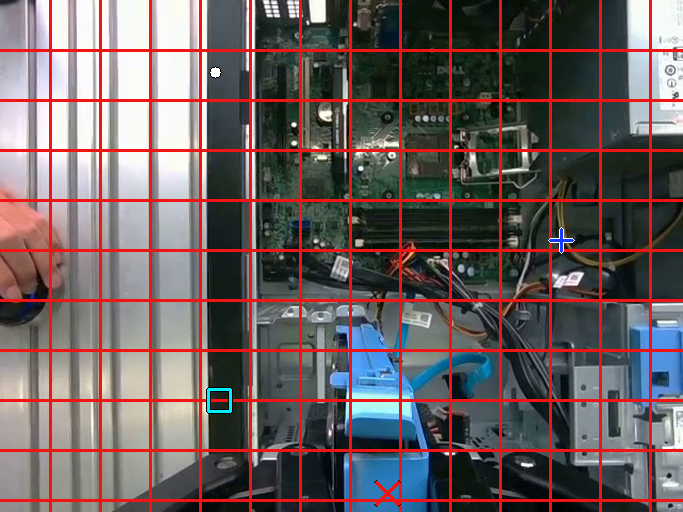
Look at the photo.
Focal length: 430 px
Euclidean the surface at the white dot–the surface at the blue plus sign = 31.7 centimetres.
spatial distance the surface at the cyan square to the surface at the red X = 15.7 centimetres.
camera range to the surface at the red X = 10.4 centimetres.
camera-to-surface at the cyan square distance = 23.7 centimetres.
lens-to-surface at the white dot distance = 24.0 centimetres.
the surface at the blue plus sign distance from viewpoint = 37.9 centimetres.
